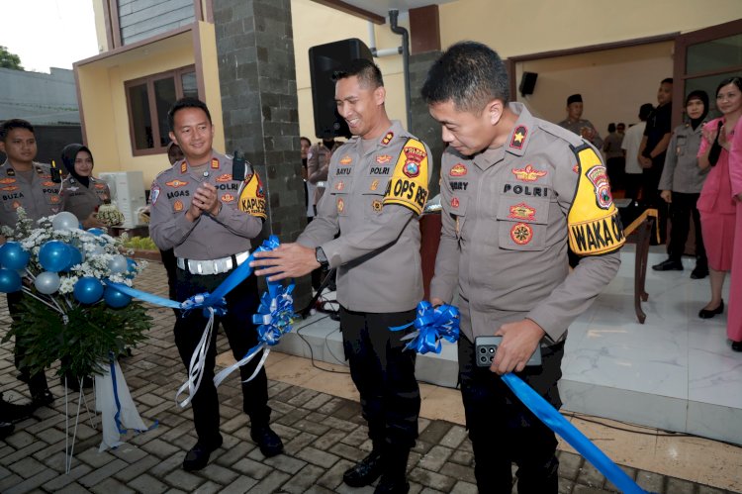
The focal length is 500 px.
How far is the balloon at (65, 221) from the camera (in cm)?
295.3
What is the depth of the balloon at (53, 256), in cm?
264.6
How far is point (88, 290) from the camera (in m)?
2.70
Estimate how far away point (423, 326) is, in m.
1.75
